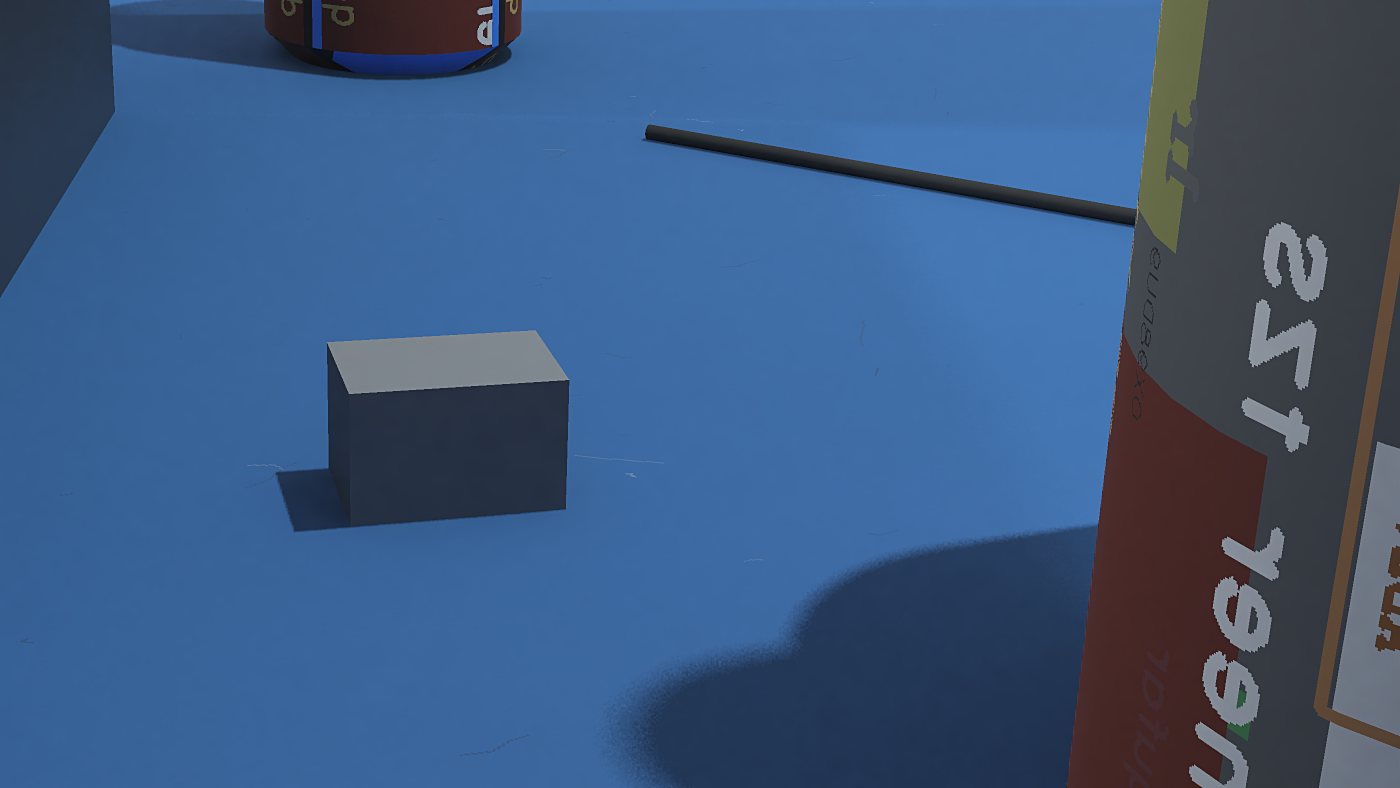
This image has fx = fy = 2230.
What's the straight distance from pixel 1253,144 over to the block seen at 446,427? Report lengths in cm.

14.3

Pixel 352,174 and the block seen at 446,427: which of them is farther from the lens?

pixel 352,174

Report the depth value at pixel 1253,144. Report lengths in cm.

16.2

